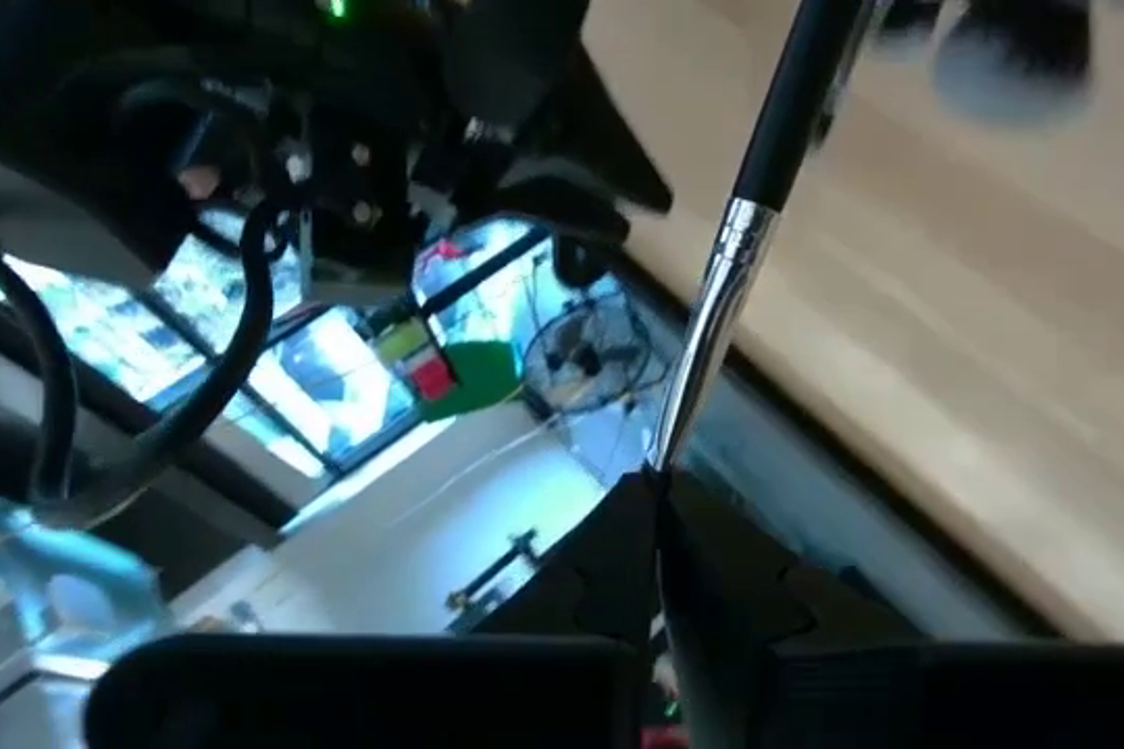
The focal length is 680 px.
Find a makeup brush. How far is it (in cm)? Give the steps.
Position in the image: (1012, 71)
Opposite edges: (935, 63), (1089, 63)
Span in the image = 1089 - 935 = 154 px
True span ≈ 5.0 cm
Distance = focal length · true span / span in the image = 680 · 5.0 / 154 = 22.1 cm
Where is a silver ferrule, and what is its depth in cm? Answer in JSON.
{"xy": [725, 308], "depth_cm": 9.8}
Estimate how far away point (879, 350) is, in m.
0.378
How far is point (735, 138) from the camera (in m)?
0.367
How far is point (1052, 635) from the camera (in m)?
0.400
